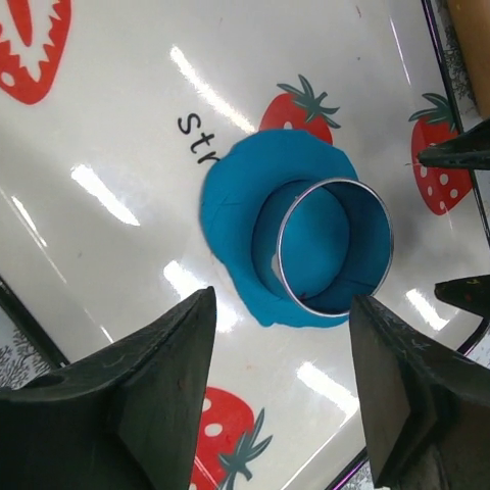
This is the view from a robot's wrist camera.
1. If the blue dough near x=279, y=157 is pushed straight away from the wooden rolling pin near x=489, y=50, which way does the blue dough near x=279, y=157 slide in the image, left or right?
Left
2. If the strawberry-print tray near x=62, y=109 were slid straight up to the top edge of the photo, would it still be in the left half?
Yes
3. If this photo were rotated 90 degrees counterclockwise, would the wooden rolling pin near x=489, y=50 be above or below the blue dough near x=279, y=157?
Above
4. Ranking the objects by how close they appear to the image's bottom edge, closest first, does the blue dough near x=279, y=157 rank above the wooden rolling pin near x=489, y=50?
Yes
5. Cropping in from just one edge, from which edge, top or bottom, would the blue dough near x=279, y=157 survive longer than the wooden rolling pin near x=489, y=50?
Top
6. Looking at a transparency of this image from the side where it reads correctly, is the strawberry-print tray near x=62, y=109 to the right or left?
Left
